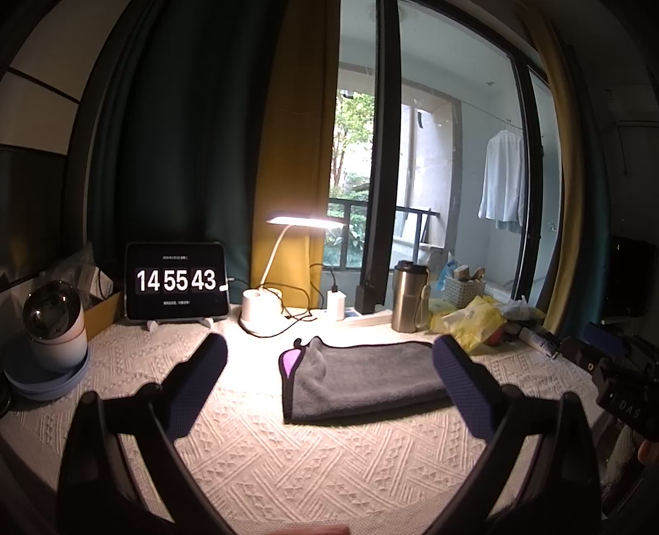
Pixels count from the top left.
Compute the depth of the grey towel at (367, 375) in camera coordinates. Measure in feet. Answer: ~1.3 ft
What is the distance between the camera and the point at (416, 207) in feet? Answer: ~8.9 ft
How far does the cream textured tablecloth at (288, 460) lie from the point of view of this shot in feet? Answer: ~0.7 ft
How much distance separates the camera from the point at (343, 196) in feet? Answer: ~7.7 ft
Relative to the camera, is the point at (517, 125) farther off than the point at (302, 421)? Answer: yes
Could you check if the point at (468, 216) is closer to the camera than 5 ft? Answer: no
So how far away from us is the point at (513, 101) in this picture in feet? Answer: ~5.4 ft
